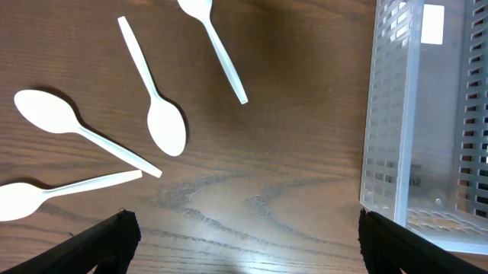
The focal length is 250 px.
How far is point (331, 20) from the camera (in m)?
0.284
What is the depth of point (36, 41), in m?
0.274
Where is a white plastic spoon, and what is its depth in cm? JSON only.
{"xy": [165, 119], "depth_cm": 27.5}
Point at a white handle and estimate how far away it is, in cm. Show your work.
Pixel: (109, 145)
Edge pixels: (79, 129), (160, 174)
Size in the image = sqrt((160 - 79)^2 + (174 - 129)^2) = 93 px
Real size: about 10.2 cm
Distance = focal length * real size / size in the image = 250 * 10.2 / 93 = 27.4 cm
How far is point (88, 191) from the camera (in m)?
0.274
